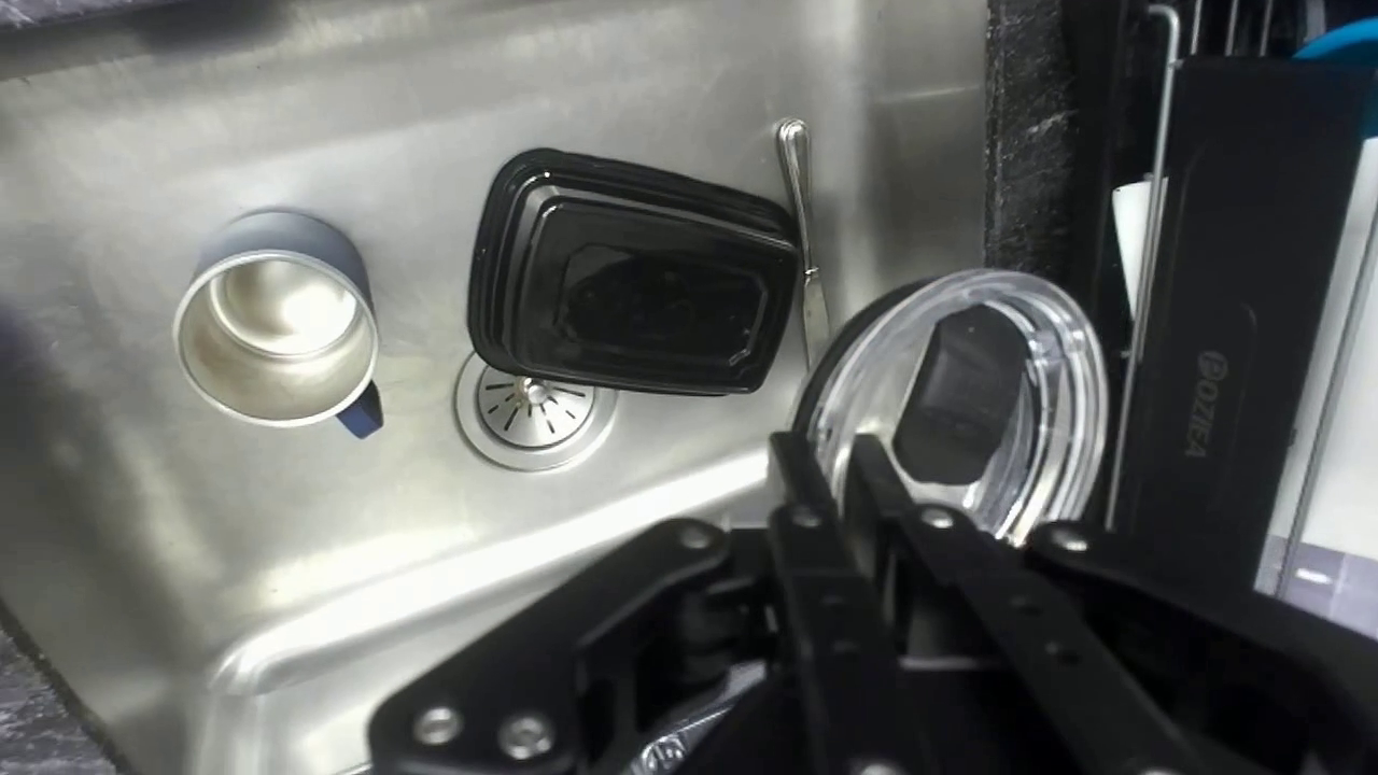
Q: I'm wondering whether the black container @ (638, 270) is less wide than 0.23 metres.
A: Yes.
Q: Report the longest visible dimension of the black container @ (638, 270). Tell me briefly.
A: 0.213 metres.
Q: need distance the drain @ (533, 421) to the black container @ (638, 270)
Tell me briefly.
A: Around 0.149 metres, point to point.
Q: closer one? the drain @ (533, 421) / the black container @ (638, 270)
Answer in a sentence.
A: I'd say the black container.
